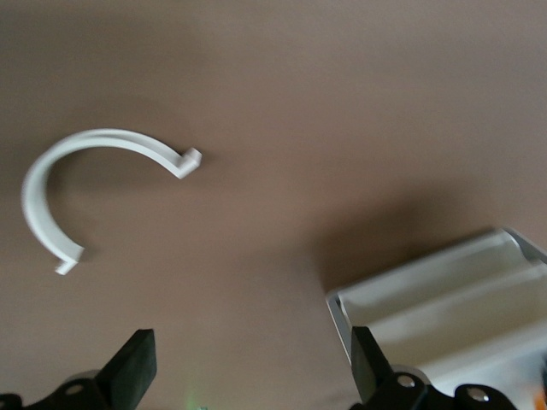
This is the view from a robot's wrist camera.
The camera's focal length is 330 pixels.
> What's the spacing between the jaw tips and the white curved clip?
(A) 10.8 inches
(B) 19.5 inches
A
